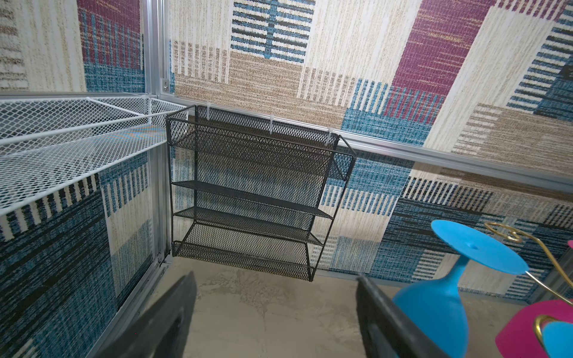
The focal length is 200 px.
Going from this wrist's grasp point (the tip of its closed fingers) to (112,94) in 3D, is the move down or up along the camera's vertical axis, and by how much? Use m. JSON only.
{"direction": "up", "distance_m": 0.175}

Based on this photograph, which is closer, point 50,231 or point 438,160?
point 50,231

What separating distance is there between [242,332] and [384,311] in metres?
0.443

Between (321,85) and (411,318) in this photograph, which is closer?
(411,318)

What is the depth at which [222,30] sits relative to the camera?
1.364ft

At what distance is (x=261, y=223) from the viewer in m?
0.548

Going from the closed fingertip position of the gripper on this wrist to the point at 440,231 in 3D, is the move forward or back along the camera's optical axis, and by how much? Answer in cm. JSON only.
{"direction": "forward", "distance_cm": 12.0}

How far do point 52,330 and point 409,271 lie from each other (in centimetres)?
83.0

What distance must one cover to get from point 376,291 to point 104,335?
1.866 feet

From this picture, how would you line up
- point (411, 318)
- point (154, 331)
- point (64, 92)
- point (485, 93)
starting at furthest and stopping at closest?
point (485, 93) > point (64, 92) > point (411, 318) > point (154, 331)

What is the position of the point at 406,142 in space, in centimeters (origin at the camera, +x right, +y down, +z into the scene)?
(32.1, -7.4, 50.0)

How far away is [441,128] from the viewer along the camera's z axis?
0.486m

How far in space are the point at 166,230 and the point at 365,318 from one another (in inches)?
23.86

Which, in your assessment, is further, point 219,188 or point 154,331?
point 219,188

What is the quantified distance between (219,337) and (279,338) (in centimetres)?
12.2

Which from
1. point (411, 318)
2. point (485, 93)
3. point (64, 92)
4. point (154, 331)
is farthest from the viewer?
point (485, 93)

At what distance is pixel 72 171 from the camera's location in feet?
0.653

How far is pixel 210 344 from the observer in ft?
1.261

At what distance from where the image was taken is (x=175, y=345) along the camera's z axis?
0.259 ft

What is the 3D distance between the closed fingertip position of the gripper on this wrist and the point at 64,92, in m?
0.370

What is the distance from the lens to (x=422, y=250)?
61.2 cm

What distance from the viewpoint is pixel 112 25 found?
1.071ft

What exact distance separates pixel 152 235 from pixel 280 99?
1.584ft

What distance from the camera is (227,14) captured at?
40.5 centimetres

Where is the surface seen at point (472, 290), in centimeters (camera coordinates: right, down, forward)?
(63.3, 35.4, 64.9)

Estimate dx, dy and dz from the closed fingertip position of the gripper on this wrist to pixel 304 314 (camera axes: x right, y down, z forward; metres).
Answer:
(0.064, 0.259, 0.378)

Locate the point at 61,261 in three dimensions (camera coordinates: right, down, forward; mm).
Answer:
(-321, 122, 298)
